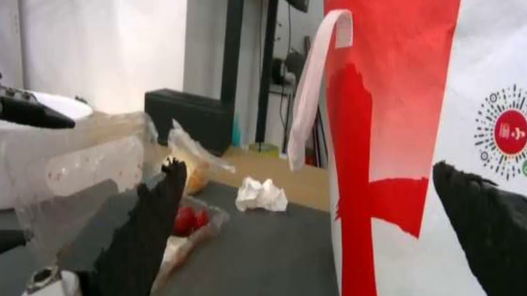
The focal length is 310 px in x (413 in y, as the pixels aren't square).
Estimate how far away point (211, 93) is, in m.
1.061
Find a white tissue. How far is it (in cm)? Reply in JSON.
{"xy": [254, 195], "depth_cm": 54.3}
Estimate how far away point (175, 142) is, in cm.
55.4
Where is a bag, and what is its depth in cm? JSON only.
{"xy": [456, 51], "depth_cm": 20.0}
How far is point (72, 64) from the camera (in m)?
0.951
